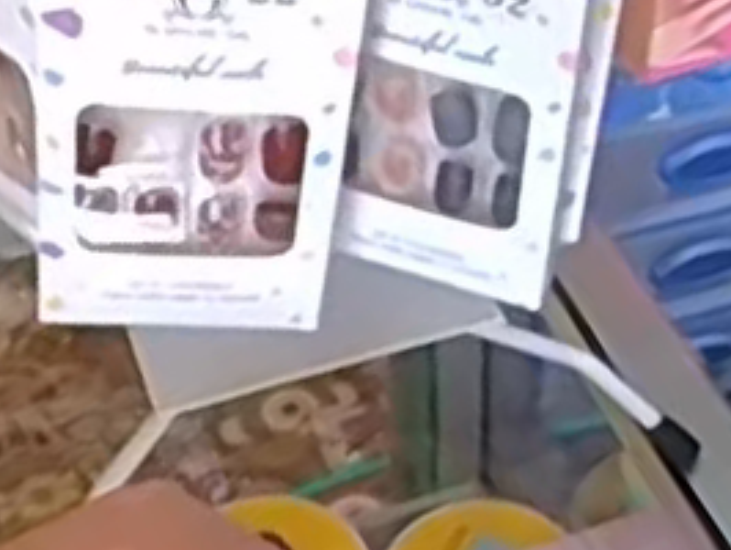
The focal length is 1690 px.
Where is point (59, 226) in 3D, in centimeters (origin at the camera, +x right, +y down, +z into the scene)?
(-7.3, -1.2, 40.8)

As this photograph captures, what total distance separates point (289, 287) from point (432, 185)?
0.146 feet

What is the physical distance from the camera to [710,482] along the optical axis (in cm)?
49.9

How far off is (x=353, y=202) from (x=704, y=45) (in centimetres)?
22.4

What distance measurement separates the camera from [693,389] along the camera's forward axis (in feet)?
1.724

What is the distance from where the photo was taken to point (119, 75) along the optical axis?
371 mm

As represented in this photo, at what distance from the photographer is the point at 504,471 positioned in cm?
79.6

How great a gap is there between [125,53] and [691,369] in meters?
0.236

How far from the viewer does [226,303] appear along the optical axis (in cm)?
42.5

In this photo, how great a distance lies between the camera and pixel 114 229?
0.410 meters

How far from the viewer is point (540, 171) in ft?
1.332

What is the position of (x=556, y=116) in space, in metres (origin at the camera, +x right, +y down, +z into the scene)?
(0.045, -0.037, 0.392)

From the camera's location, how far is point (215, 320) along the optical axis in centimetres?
42.7

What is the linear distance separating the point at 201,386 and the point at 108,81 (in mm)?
148

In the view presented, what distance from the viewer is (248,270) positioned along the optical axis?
1.377ft

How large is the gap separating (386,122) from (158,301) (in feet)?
0.234

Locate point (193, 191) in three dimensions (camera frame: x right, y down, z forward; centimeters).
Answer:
(-4.1, -2.0, 40.8)
